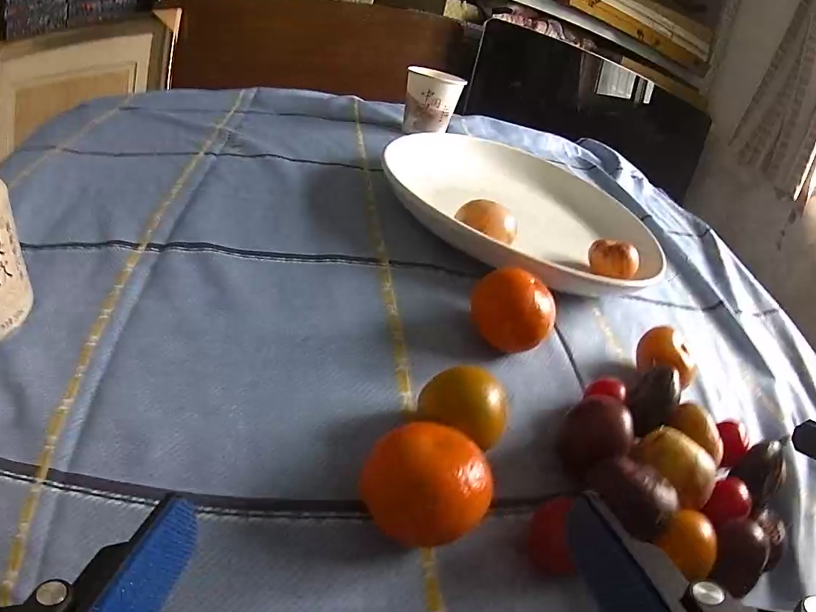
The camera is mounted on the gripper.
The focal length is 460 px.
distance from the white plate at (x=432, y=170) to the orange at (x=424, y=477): 332 mm
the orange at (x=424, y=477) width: 44 mm
